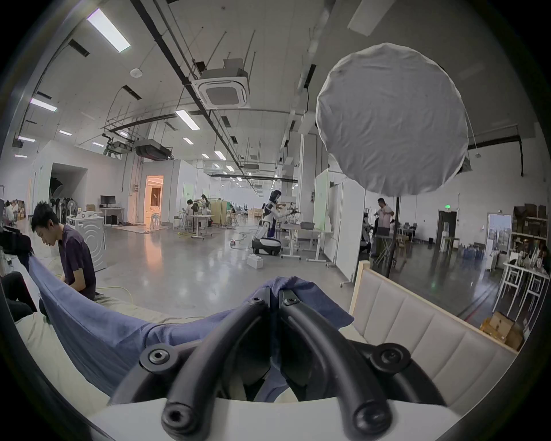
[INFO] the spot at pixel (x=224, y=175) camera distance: 271 inches
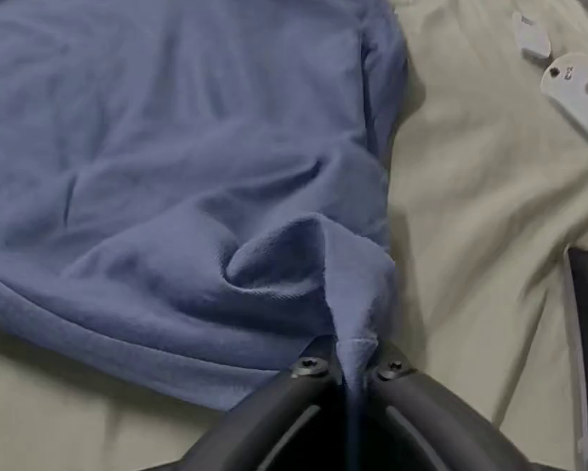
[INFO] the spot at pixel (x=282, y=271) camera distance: 6 inches
